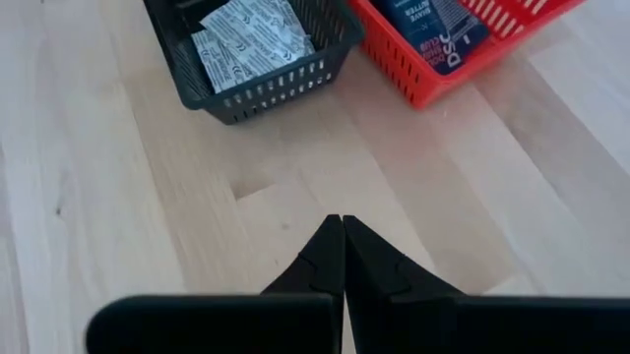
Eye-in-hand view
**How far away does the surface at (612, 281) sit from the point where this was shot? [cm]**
Roughly 18.2 centimeters from the viewpoint.

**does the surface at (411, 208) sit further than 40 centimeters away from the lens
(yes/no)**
No

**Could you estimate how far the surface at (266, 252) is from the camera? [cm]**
19.7 centimeters from the camera.

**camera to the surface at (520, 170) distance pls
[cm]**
It's roughly 20.8 centimeters from the lens.

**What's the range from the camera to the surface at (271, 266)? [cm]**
The surface at (271, 266) sits about 19.3 centimeters away.

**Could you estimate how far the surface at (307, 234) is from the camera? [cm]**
I'd say 19.9 centimeters.

